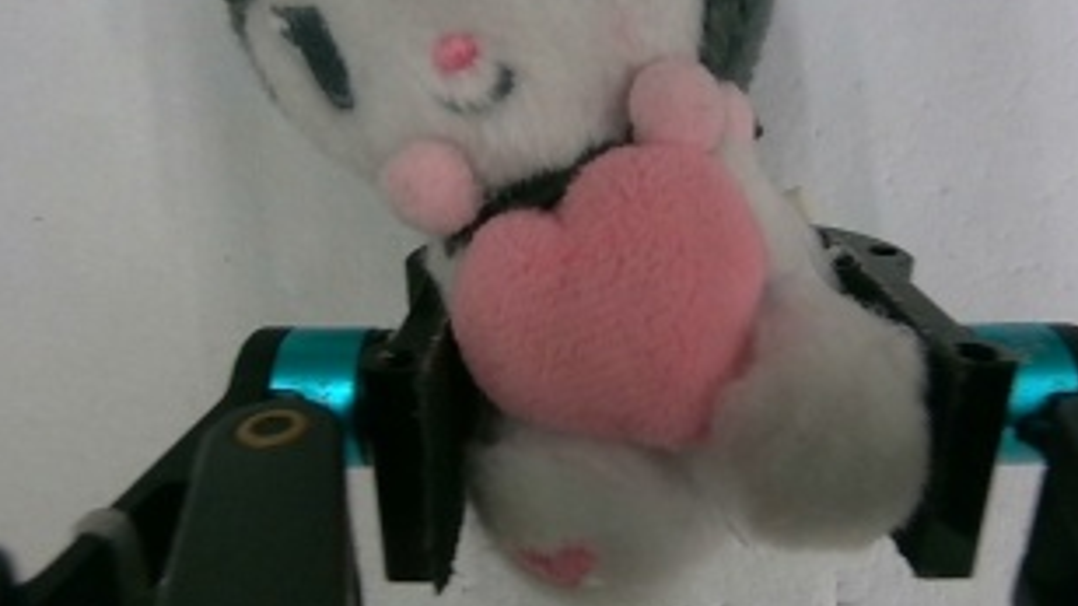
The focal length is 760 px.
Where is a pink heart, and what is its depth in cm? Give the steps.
Location: (610, 288)
Edge pixels: (572, 429), (643, 143)
Span in pixels = sqrt((643 - 572)^2 + (429 - 143)^2) = 295 px
Actual span: about 2.6 cm
Depth = focal length * actual span / span in pixels = 760 * 2.6 / 295 = 6.7 cm
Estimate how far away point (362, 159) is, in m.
0.079
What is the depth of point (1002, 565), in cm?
11.4
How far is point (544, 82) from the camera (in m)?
0.069
